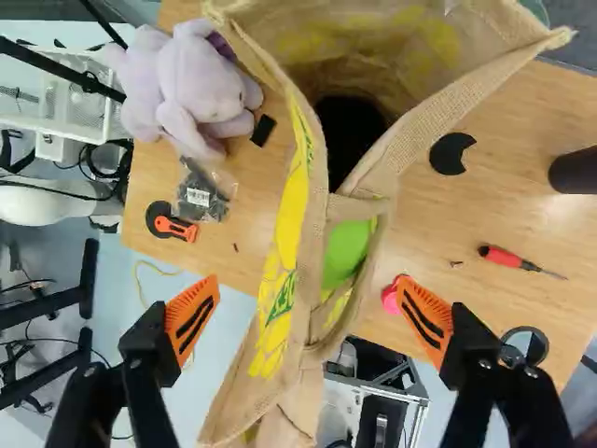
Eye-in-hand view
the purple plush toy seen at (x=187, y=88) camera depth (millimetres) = 327
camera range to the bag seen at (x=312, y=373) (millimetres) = 223
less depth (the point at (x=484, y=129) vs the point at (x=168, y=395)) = point at (x=484, y=129)
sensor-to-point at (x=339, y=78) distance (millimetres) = 298
